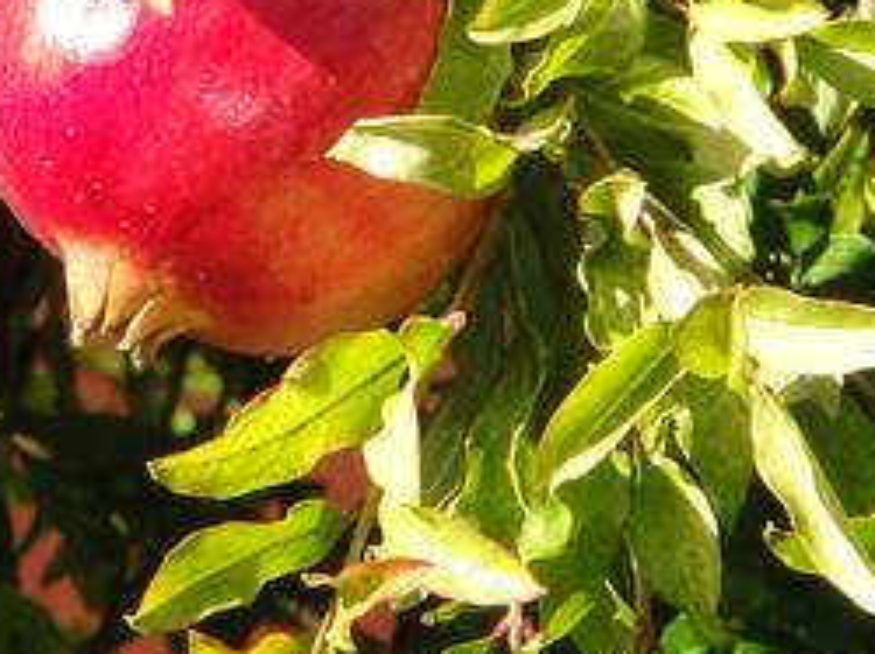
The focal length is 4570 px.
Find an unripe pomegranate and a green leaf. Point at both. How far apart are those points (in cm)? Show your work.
Unripe pomegranate: pixel (218, 106), depth ≈ 73.2 cm
Green leaf: pixel (295, 421), depth ≈ 73.5 cm
Gap in the image plane ≈ 5.2 cm
Depth gap = 73.5 − 73.2 = 0.3 cm
Straight-line distance = √(gap in the image plane² + depth gap²) = √(5.2² + 0.3²) = 5.2 cm
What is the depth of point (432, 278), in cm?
77.0
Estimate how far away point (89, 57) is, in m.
0.739
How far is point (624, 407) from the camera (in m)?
0.702
